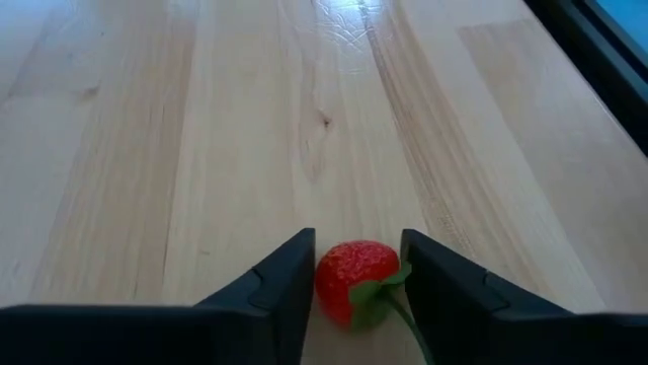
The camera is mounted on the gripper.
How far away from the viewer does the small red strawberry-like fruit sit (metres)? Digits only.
0.093
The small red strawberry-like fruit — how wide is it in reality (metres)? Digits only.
0.020
